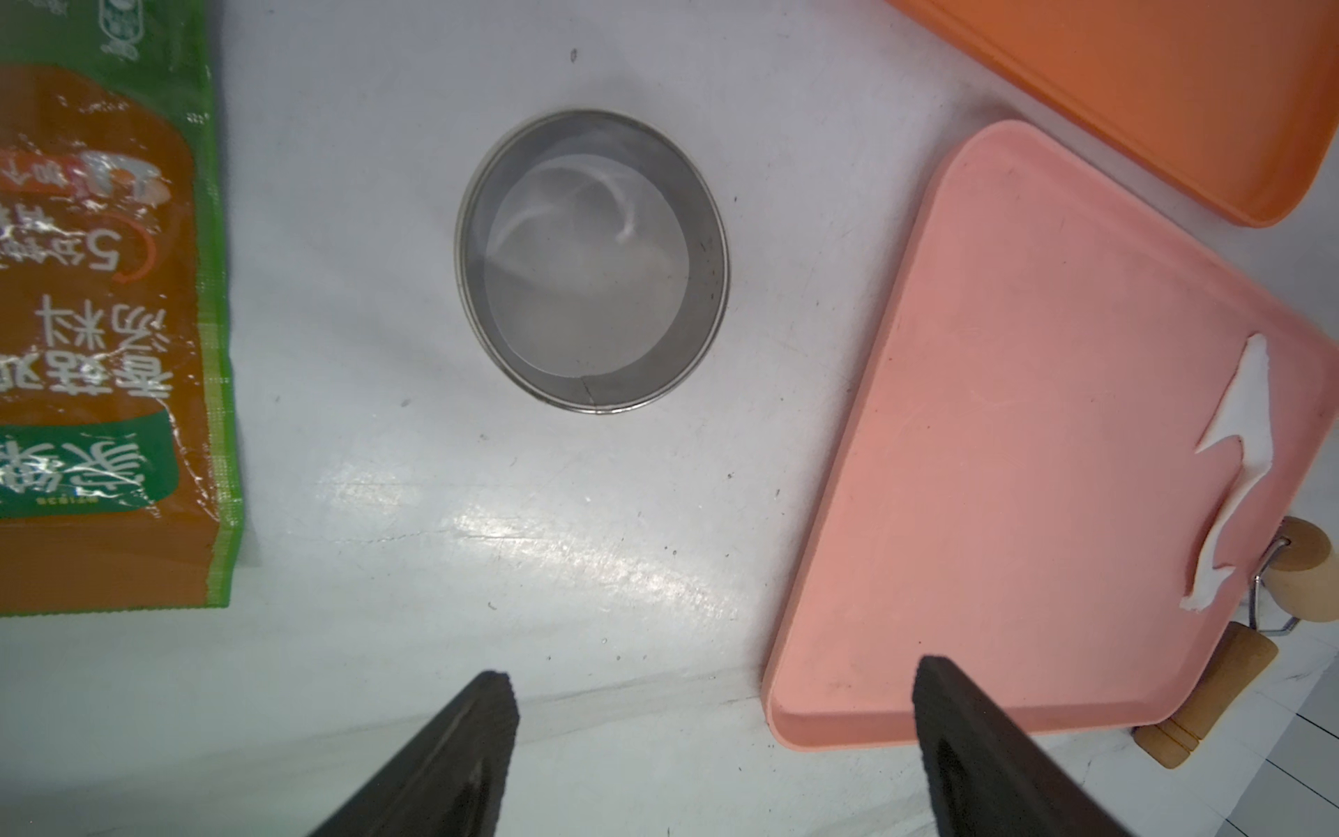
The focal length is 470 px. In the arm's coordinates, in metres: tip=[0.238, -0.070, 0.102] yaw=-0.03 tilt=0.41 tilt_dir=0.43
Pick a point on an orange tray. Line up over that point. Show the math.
Orange tray: at (1206, 85)
Going straight down, the gripper lands at: (595, 495)
Gap right in the image ≈ 0.289 m
Gap up in the image ≈ 0.149 m
Image right, in the arm's axes = (cos(yaw), sin(yaw)) = (cos(-0.03), sin(-0.03)) = (1.000, -0.030)
Image up, in the arm's axes = (-sin(yaw), cos(yaw)) = (0.030, 1.000)
Move = gap right × image right + gap up × image up = 0.289 × (1.000, -0.030) + 0.149 × (0.030, 1.000) = (0.293, 0.140) m
Target = tip + move = (0.238, -0.070) + (0.293, 0.140) = (0.531, 0.070) m
Length of the move = √(0.293² + 0.140²) = 0.325 m
Lined up already (within 0.02 m)? 0.325 ≥ 0.02, so no
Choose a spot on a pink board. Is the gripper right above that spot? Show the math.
Pink board: at (1025, 492)
Going straight down, the gripper lands at: (595, 495)
Gap right in the image ≈ 0.229 m
Gap up in the image ≈ -0.036 m
Image right, in the arm's axes = (cos(yaw), sin(yaw)) = (cos(-0.03), sin(-0.03)) = (1.000, -0.030)
Image up, in the arm's axes = (-sin(yaw), cos(yaw)) = (0.030, 1.000)
Move = gap right × image right + gap up × image up = 0.229 × (1.000, -0.030) + (-0.036) × (0.030, 1.000) = (0.228, -0.043) m
Target = tip + move = (0.238, -0.070) + (0.228, -0.043) = (0.466, -0.113) m
Length of the move = √(0.228² + (-0.043)²) = 0.232 m
Lined up (within 0.02 m)? 0.232 ≥ 0.02, so no
